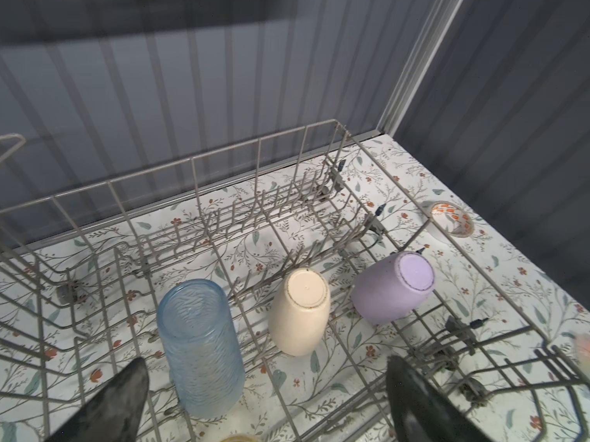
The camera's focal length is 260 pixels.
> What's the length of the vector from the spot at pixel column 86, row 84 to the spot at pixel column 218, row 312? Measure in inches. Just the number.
13.4
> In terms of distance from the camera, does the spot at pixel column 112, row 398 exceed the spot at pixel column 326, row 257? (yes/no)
No
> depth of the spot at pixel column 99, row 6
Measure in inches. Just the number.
11.2
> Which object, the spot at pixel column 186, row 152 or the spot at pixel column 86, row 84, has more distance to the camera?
spot at pixel column 186, row 152
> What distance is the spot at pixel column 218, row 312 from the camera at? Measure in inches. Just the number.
9.2
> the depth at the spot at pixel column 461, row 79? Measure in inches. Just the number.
24.5
